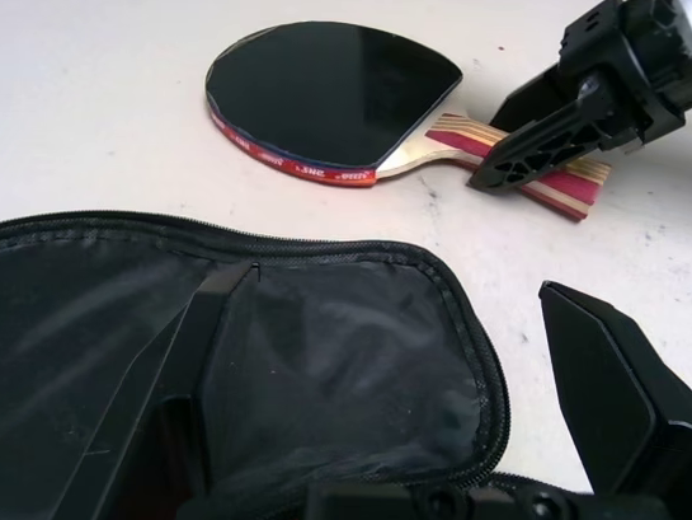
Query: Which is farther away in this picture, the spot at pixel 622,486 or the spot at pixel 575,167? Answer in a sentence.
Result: The spot at pixel 575,167 sits farther back.
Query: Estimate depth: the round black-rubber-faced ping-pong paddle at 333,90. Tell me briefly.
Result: Roughly 32 cm from the viewpoint.
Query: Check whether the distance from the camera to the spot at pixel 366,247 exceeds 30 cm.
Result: No.
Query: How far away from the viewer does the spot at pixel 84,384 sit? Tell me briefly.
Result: Approximately 20 cm.
